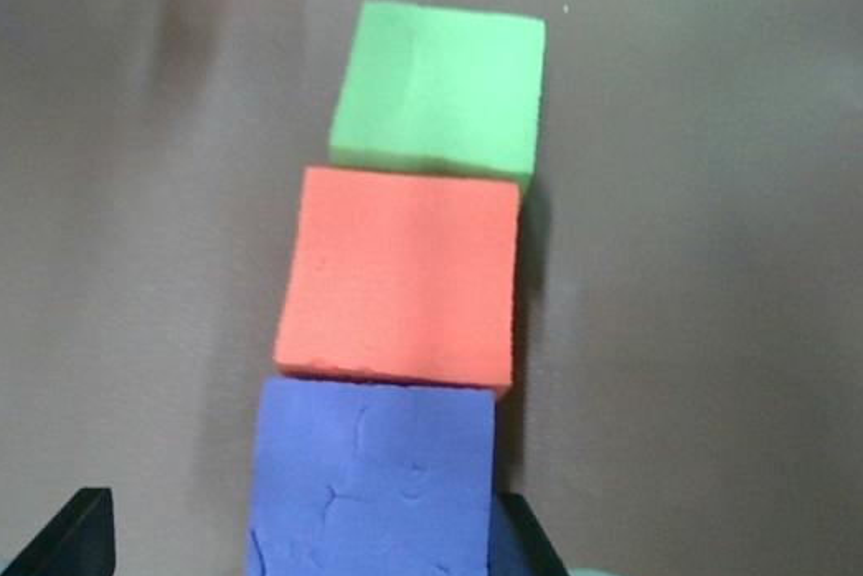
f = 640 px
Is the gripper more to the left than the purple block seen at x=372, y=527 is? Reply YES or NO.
YES
